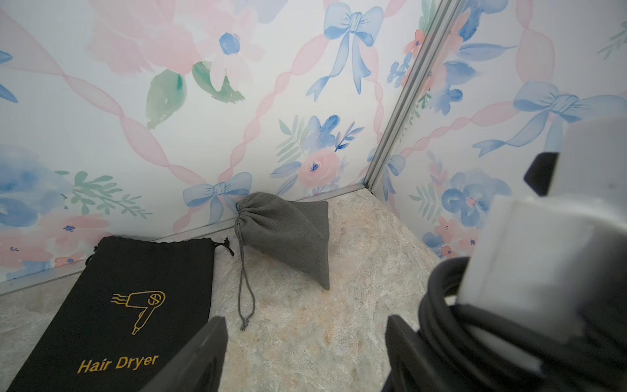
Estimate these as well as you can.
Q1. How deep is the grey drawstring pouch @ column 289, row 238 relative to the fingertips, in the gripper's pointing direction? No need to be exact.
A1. 0.27m in the pointing direction.

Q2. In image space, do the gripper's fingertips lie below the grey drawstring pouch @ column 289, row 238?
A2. Yes.

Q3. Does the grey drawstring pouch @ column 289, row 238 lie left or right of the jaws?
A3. That's left.

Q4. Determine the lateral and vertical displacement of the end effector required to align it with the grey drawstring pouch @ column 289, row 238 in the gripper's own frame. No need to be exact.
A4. You'd move 0.04m left and 0.16m down.

